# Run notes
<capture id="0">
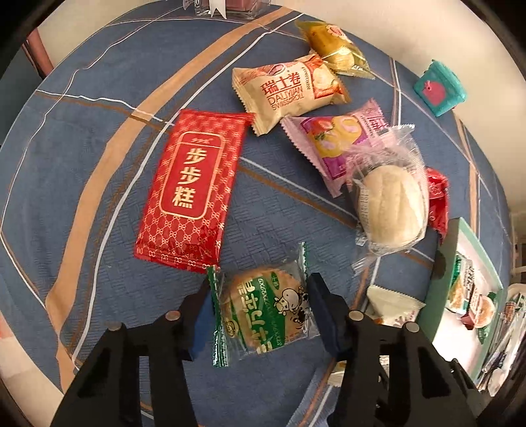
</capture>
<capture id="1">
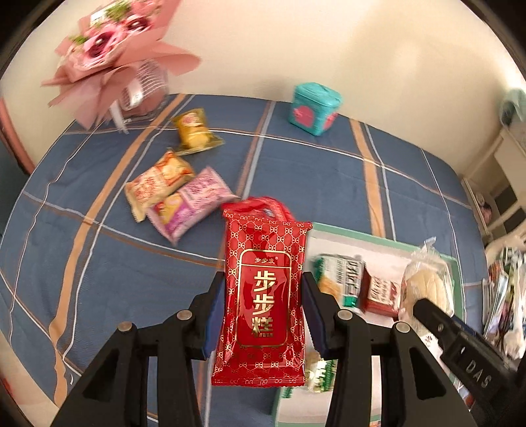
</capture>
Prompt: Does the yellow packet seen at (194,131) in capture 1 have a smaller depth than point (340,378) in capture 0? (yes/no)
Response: no

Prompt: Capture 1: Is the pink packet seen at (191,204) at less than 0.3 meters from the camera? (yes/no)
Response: yes

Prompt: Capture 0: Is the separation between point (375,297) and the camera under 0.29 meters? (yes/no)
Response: yes

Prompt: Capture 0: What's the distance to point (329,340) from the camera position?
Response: 0.070 meters

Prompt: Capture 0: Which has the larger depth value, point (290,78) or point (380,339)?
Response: point (290,78)

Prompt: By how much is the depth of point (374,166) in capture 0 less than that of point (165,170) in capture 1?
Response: 0.127 meters

